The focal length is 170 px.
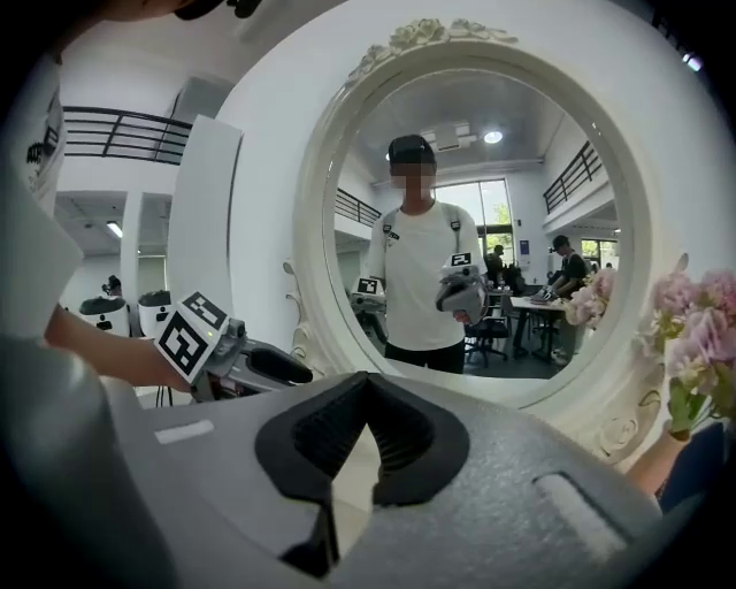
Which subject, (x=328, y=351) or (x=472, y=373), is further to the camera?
(x=472, y=373)

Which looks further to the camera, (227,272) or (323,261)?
(227,272)

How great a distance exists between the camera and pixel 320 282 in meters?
0.281

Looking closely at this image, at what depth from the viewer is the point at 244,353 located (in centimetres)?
19.6

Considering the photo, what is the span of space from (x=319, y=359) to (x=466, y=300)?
306 mm

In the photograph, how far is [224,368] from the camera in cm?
15.1

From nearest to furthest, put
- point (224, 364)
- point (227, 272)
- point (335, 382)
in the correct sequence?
1. point (335, 382)
2. point (224, 364)
3. point (227, 272)

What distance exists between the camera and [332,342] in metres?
0.263

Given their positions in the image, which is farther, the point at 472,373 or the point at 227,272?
the point at 472,373

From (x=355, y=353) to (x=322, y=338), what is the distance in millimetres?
60

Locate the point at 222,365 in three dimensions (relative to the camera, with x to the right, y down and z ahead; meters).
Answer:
(-0.164, 0.084, 0.153)

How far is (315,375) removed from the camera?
29.0 cm

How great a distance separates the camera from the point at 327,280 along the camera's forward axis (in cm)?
29.0

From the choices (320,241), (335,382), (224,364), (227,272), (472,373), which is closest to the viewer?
(335,382)

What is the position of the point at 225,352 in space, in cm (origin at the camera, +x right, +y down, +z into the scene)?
(-16.5, 7.2, 16.2)

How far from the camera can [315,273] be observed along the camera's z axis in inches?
10.98

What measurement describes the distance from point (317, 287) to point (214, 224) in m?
0.685

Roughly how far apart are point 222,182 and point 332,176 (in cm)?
68.5

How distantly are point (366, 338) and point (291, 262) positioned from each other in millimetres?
192

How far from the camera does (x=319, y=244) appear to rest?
28.8 cm

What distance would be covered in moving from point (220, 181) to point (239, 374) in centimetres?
85.3

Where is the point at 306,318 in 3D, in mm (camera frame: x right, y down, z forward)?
(-113, 50, 306)

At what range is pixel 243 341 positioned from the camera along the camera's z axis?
0.676 feet
